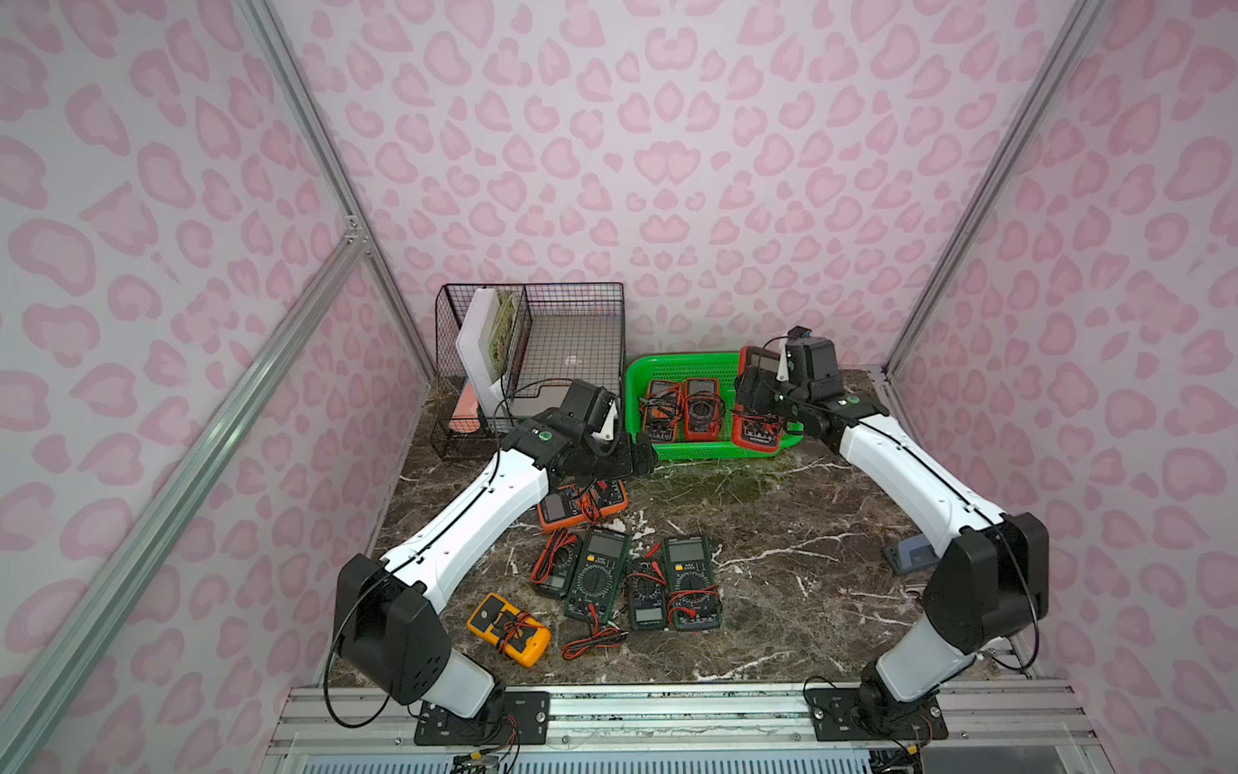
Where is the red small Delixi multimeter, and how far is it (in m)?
(704, 407), 1.081 m
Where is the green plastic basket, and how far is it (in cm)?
(639, 369), 114.0 cm
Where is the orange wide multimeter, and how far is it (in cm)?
(569, 506), 94.5 cm
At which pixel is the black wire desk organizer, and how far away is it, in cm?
(503, 354), 100.0 cm
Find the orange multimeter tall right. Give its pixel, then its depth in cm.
(662, 403), 109.8 cm
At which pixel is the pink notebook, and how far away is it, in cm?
(467, 419), 105.2 cm
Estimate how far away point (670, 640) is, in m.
0.83
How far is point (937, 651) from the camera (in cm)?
53.9
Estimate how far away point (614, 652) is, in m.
0.81
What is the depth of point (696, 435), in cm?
104.0
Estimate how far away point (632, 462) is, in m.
0.71
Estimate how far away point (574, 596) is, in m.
0.85
